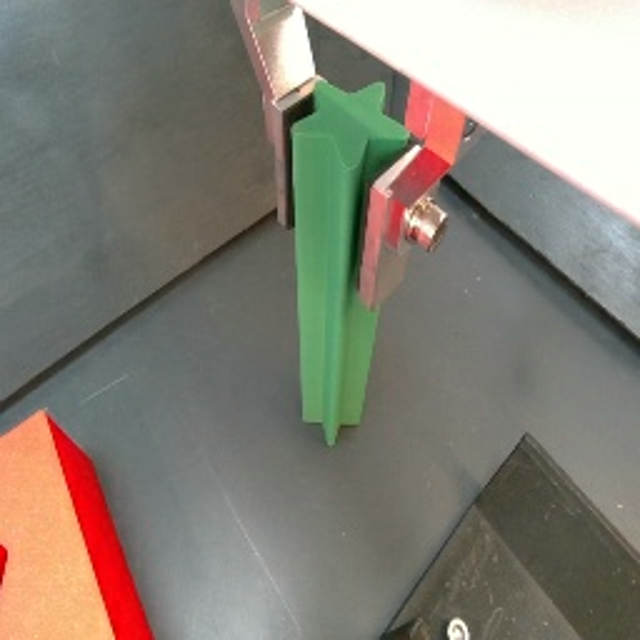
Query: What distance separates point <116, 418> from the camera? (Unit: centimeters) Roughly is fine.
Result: About 23 cm
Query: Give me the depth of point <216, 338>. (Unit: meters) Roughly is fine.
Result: About 0.26 m
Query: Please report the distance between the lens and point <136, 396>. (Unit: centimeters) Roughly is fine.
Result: About 24 cm
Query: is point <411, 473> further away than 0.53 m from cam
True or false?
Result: False
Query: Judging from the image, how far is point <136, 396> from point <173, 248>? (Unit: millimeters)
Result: About 79 mm
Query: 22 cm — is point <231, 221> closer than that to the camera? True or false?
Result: False
